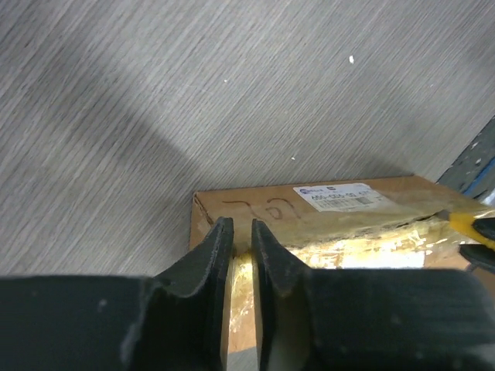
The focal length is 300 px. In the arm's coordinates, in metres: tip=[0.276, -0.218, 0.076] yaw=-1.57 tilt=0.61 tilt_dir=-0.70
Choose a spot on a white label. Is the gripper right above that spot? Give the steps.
White label: pixel (356, 196)
Going straight down, the gripper lands at: (202, 179)
Gap right in the picture ≈ 0.109 m
Gap up in the picture ≈ -0.021 m
Picture right, in the arm's axes = (cos(yaw), sin(yaw)) = (cos(-1.57), sin(-1.57)) = (0.001, -1.000)
Picture up, in the arm's axes = (-sin(yaw), cos(yaw)) = (1.000, 0.001)
Move = gap right · picture right + gap up · picture up = 0.109 · (0.001, -1.000) + (-0.021) · (1.000, 0.001) = (-0.021, -0.109) m
New position = tip + move = (0.276, -0.218) + (-0.021, -0.109) = (0.255, -0.327) m
Length of the move = √((-0.021)² + (-0.109)²) = 0.111 m
Lined up (within 0.02 m)? 0.111 ≥ 0.02, so no
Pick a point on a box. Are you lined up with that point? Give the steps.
Box: pixel (370, 223)
Going straight down, the gripper lands at: (202, 179)
Gap right in the picture ≈ 0.087 m
Gap up in the picture ≈ -0.020 m
Picture right, in the arm's axes = (cos(yaw), sin(yaw)) = (cos(-1.57), sin(-1.57)) = (0.001, -1.000)
Picture up, in the arm's axes = (-sin(yaw), cos(yaw)) = (1.000, 0.001)
Move = gap right · picture right + gap up · picture up = 0.087 · (0.001, -1.000) + (-0.020) · (1.000, 0.001) = (-0.020, -0.087) m
New position = tip + move = (0.276, -0.218) + (-0.020, -0.087) = (0.256, -0.305) m
Length of the move = √((-0.020)² + (-0.087)²) = 0.089 m
Lined up (within 0.02 m)? 0.089 ≥ 0.02, so no
